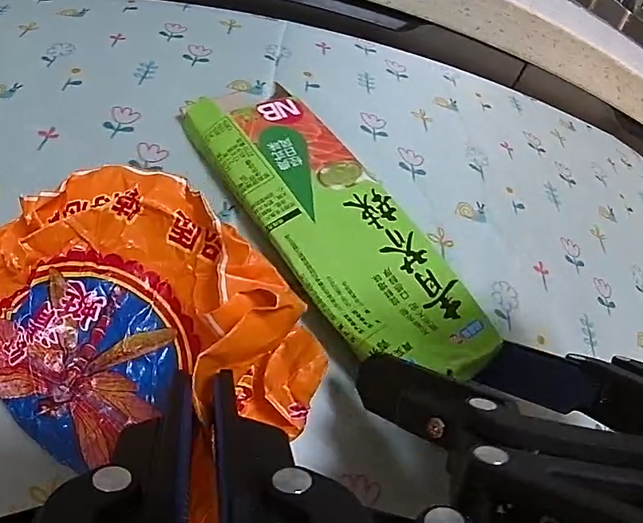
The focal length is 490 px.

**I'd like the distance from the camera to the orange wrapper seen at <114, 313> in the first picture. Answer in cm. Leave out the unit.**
12.1

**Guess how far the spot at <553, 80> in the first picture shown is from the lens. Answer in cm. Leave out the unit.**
36.6

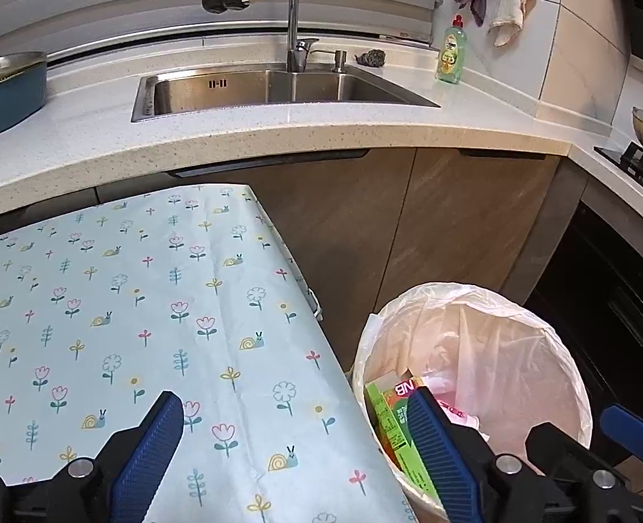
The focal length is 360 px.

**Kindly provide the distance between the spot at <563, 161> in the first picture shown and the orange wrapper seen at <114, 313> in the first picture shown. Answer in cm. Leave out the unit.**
31.9

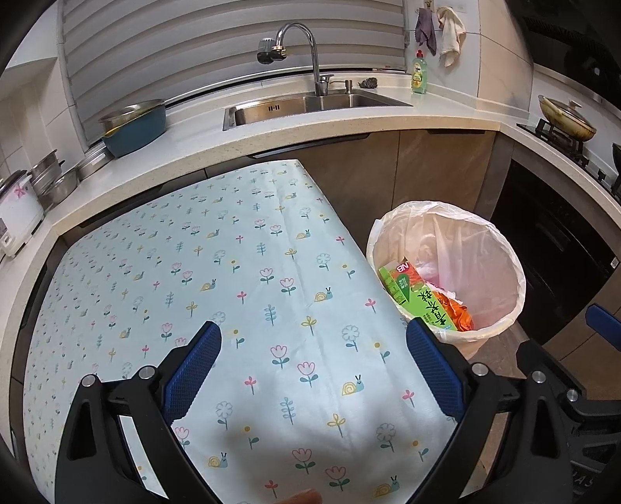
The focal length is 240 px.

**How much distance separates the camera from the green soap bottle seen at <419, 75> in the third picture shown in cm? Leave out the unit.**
77.8

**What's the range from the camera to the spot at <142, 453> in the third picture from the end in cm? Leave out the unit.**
8.4

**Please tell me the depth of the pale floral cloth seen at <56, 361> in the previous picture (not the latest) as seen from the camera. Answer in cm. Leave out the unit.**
23.2

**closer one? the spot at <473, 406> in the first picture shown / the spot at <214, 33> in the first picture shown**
spot at <473, 406> in the first picture shown

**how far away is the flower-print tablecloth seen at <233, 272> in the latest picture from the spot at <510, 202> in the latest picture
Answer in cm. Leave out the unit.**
102.2

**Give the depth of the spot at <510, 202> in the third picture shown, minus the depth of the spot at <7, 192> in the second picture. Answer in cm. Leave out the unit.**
37.2

